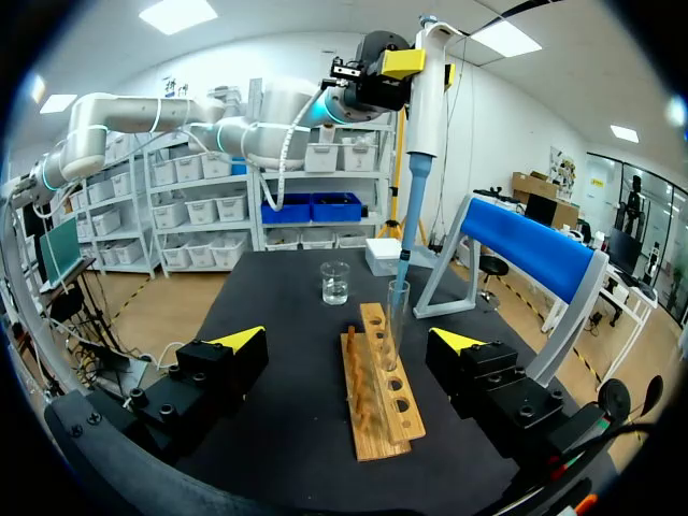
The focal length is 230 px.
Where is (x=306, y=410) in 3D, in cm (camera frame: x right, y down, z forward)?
(-6.1, 23.0, 26.8)

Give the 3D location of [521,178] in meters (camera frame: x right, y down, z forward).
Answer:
(2.375, -1.000, 2.331)

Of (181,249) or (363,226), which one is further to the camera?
(363,226)

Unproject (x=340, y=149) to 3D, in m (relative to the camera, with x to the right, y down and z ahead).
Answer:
(-0.073, -0.852, 1.768)

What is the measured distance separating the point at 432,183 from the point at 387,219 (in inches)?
35.81

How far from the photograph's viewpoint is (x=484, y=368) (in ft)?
0.209

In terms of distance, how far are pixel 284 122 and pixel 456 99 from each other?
2763mm

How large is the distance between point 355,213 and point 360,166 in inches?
15.85

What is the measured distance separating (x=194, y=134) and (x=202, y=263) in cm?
179.0

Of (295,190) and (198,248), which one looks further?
(295,190)

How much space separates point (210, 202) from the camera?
5.646 feet

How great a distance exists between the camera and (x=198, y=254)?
5.963 ft

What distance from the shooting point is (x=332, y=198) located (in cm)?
225.5

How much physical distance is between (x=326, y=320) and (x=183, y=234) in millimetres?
2416

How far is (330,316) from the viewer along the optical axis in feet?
1.562

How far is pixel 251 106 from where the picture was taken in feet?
4.723

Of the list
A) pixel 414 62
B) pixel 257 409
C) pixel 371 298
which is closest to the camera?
pixel 414 62

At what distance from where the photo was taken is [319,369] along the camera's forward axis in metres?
0.344

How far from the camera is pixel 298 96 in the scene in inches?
12.34

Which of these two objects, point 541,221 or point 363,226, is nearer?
point 541,221

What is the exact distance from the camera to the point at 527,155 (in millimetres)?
2472

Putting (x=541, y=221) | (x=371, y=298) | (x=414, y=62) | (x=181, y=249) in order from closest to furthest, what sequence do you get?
(x=414, y=62) < (x=371, y=298) < (x=541, y=221) < (x=181, y=249)

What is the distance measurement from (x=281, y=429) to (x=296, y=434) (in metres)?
0.023
